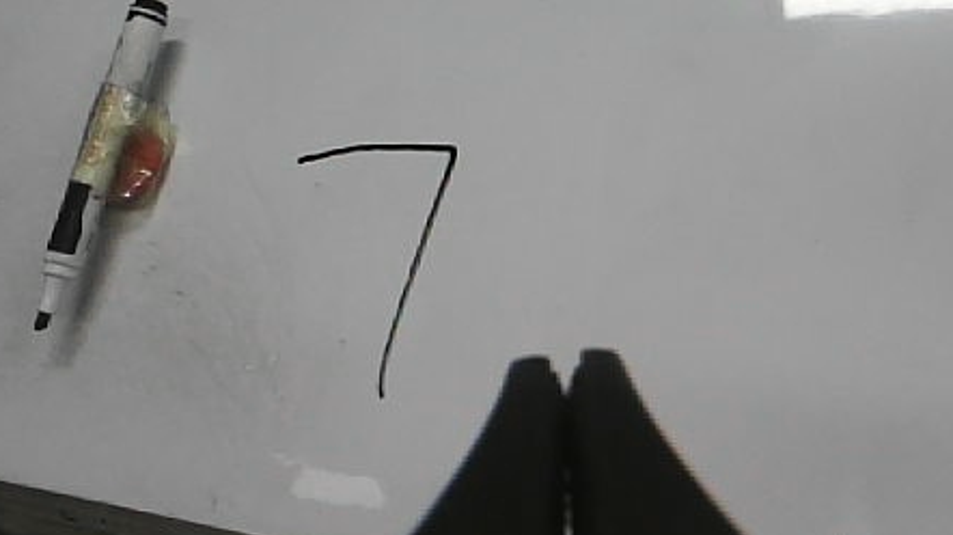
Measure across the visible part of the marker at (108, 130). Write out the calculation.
Physical size ≈ 13.7 cm
Opposite edges: (34, 326), (158, 1)
Size in pixels = √((158 - 34)² + (326 - 1)²) = 348 px
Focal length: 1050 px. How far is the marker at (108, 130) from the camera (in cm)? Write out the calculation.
Depth = focal length × physical size / size in pixels = 1050 × 13.7 / 348 = 41.3 cm
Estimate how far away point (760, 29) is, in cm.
36.3
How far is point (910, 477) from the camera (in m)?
0.30
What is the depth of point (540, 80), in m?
0.39
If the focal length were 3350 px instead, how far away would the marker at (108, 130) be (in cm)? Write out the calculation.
Depth = focal length × physical size / size in pixels = 3350 × 13.7 / 348 = 131.9 cm
